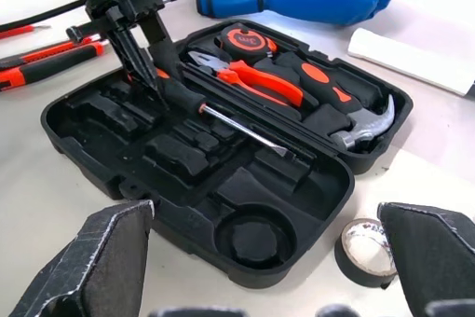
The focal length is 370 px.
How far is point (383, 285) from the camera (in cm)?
25.1
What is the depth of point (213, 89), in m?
0.34
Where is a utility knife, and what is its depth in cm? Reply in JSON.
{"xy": [37, 64], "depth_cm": 36.0}
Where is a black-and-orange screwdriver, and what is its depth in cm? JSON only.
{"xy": [184, 94], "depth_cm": 32.2}
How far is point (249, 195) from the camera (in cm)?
27.7
